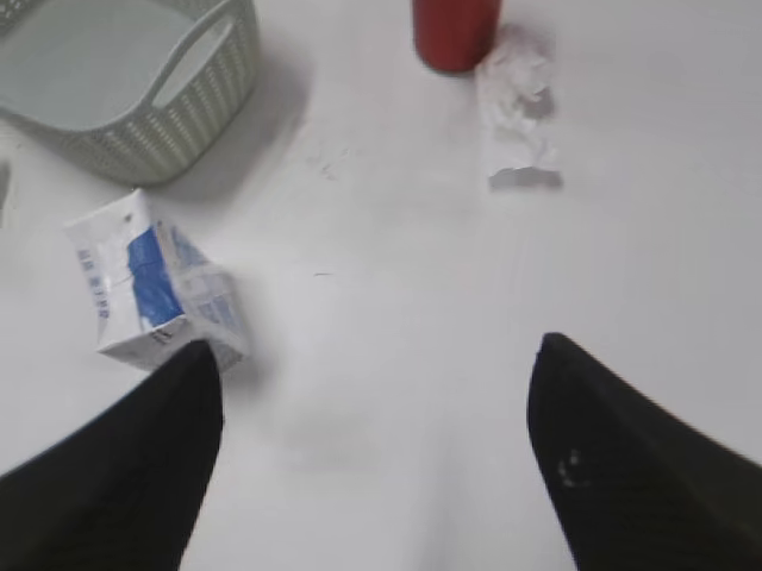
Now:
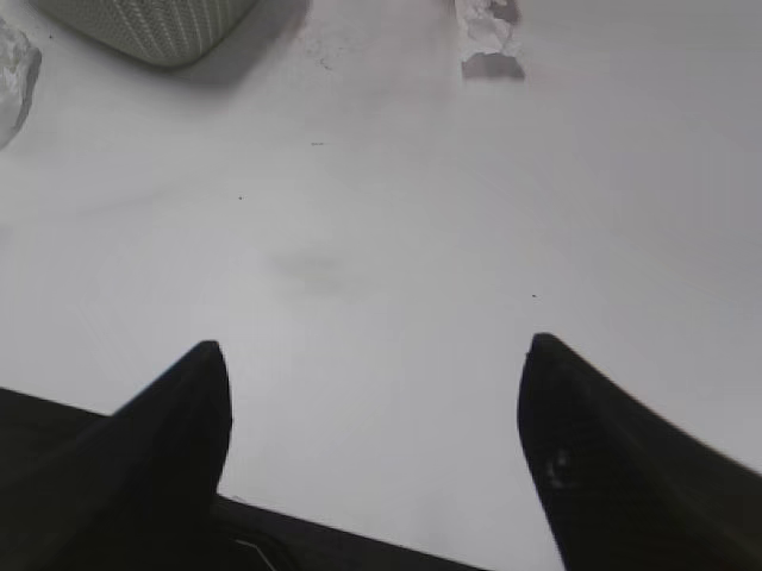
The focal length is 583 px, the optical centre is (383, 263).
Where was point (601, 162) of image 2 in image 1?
[652, 301]
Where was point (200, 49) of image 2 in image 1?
[184, 163]
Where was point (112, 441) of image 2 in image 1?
on the gripper
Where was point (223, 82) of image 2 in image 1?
[212, 198]
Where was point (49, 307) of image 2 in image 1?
hidden
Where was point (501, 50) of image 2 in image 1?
[534, 164]
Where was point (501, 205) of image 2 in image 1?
hidden
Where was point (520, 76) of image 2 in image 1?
[557, 184]
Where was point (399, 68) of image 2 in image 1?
[413, 177]
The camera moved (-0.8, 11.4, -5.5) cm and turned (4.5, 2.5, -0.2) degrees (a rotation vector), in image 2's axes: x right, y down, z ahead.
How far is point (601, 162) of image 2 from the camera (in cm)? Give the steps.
In image 1: (652, 301)
Lens distortion: small
Corrected for the turn = (652, 301) rotated by (-4.5, -2.5, 0.2) degrees = (624, 347)
Disparity in y = 347 - 162 = 185 px
Pixels from centre = 347 - 263 = 84 px
Depth = (focal length × move down - pixels from centre × move ahead) / disparity = (583 × 11.4 - 84 × (-5.5)) / 185 = (6646.2 - (-462)) / 185 = 7108.2 / 185 = 38.4 cm
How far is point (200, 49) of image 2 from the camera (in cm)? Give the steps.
In image 1: (184, 163)
Lens distortion: small
Corrected for the turn = (184, 163) rotated by (-4.5, -2.5, 0.2) degrees = (158, 208)
Disparity in y = 208 - 49 = 159 px
Pixels from centre = 208 - 263 = -55 px
Depth = (focal length × move down - pixels from centre × move ahead) / disparity = (583 × 11.4 - (-55) × (-5.5)) / 159 = (6646.2 - 302.5) / 159 = 6343.7 / 159 = 39.9 cm
